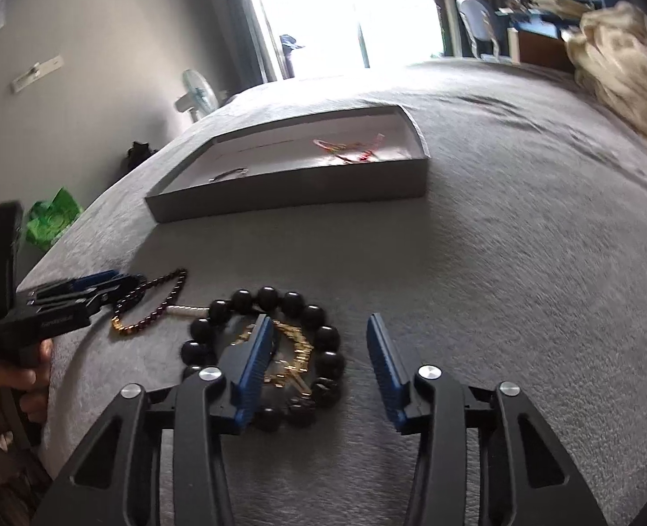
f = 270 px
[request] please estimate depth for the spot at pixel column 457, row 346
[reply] 4.7 inches
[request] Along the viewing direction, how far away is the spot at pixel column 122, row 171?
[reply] 49.4 inches
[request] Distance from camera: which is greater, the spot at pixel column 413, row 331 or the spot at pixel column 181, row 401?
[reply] The spot at pixel column 413, row 331
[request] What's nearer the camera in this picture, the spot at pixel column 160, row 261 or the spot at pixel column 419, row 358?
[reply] The spot at pixel column 419, row 358
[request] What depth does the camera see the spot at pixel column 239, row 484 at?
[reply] 3.3 inches
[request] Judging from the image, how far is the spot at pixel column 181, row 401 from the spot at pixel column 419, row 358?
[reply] 3.0 inches
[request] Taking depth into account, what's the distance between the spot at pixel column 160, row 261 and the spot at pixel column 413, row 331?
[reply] 8.5 inches
